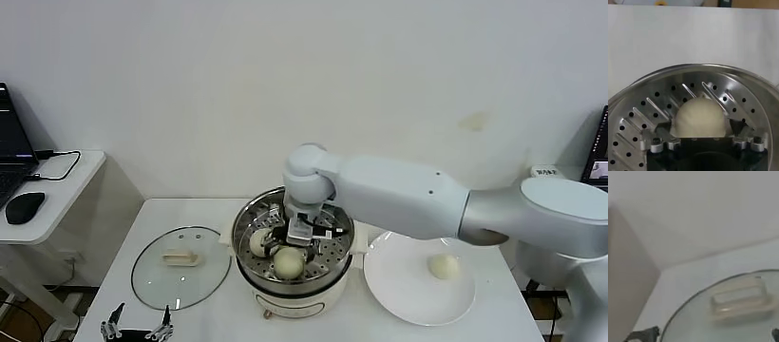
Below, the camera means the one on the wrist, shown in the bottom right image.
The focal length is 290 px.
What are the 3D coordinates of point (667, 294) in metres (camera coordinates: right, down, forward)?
(-0.055, 0.079, 0.618)

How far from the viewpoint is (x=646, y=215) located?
69.9cm

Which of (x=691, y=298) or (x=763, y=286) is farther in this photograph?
(x=691, y=298)

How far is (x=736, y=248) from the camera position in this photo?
0.683m

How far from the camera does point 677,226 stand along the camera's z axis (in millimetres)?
697

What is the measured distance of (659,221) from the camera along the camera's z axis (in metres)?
0.700

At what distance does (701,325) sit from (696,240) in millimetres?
271

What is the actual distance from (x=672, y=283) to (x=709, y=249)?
0.418 feet

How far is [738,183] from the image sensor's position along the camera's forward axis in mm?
628

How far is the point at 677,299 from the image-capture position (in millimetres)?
580

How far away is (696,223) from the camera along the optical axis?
684 millimetres

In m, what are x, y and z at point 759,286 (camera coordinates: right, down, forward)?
(0.096, 0.044, 0.424)

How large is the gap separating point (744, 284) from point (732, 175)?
285 mm

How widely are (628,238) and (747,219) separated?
29.3cm

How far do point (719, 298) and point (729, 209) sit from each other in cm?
27.5

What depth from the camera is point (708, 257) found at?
0.701m

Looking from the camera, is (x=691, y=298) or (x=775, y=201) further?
(x=775, y=201)

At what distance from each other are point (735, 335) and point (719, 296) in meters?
0.062

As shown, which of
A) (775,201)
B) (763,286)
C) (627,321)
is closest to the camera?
(763,286)

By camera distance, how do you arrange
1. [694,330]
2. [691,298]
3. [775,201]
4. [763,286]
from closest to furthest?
[763,286] → [694,330] → [691,298] → [775,201]

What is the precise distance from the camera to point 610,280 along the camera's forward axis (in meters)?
0.798

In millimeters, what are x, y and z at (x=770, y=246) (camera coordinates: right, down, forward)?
(168, -22, 634)
